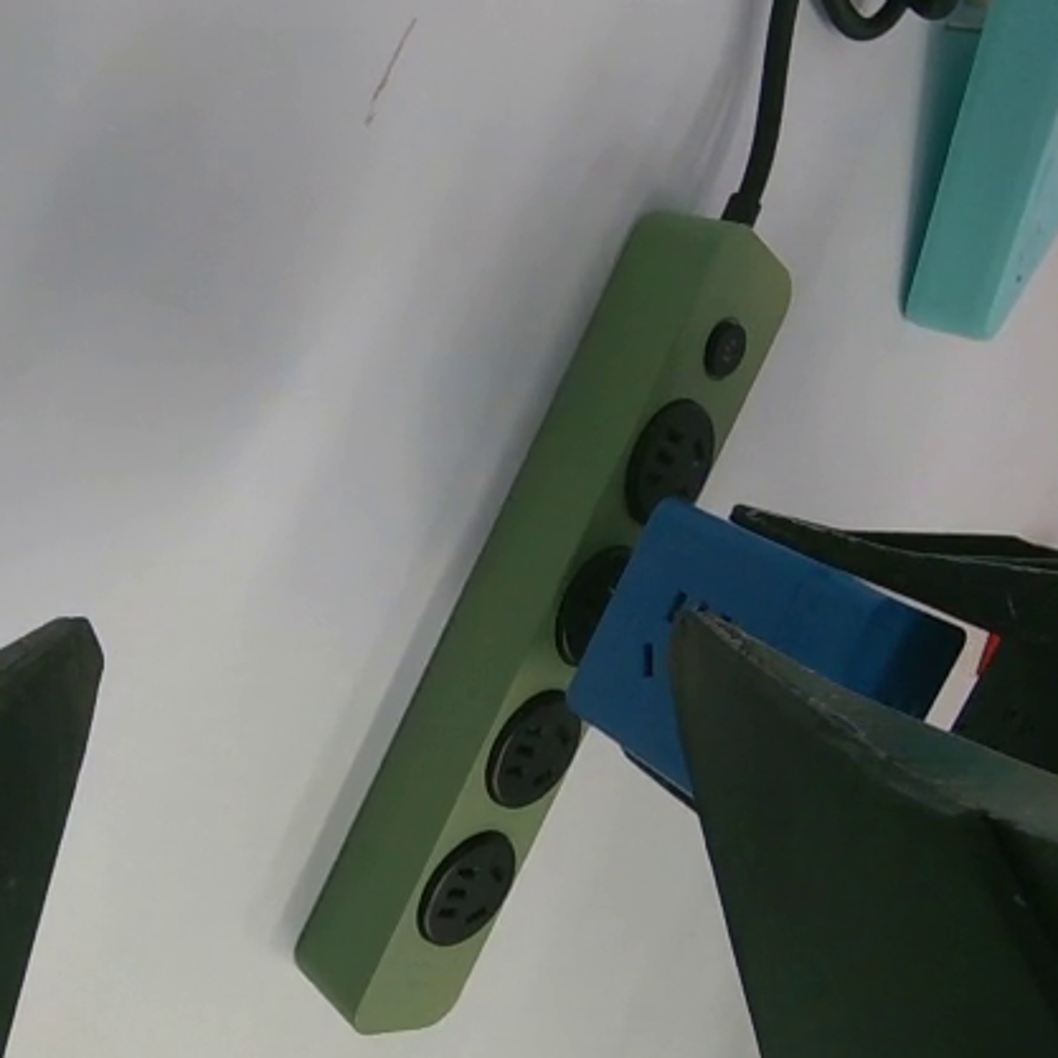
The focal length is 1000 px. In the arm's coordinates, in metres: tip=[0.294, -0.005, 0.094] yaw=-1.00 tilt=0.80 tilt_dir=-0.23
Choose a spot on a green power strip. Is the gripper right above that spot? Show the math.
Green power strip: at (693, 305)
Going straight down, the gripper lands at: (162, 482)
Error right in the picture ≈ 0.139 m
Error up in the picture ≈ 0.025 m
Picture right, in the arm's axes = (cos(yaw), sin(yaw)) = (cos(-1.00), sin(-1.00)) = (0.540, -0.841)
Picture up, in the arm's axes = (-sin(yaw), cos(yaw)) = (0.841, 0.540)
Move = error right × picture right + error up × picture up = 0.139 × (0.540, -0.841) + 0.025 × (0.841, 0.540) = (0.096, -0.103) m
Target = tip + move = (0.294, -0.005) + (0.096, -0.103) = (0.390, -0.108) m
Distance to move = √(0.096² + (-0.103)²) = 0.141 m
Lined up (within 0.02 m)? 0.141 ≥ 0.02, so no
